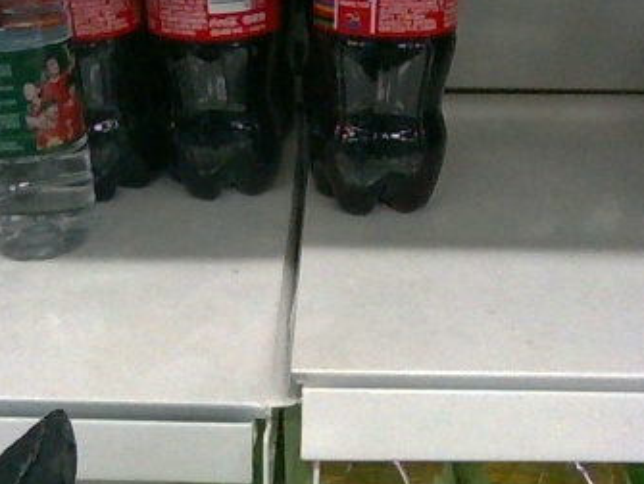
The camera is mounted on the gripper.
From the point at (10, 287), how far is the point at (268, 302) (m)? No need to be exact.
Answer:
approx 0.13 m
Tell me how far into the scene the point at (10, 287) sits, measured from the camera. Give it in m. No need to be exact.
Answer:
It's roughly 0.40 m from the lens.
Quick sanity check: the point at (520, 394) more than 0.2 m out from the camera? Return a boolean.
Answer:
True
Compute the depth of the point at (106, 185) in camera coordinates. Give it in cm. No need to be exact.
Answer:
Its depth is about 47 cm.
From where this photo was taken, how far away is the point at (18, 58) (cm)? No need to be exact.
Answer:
37 cm or so.
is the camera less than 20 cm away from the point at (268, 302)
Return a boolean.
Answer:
False
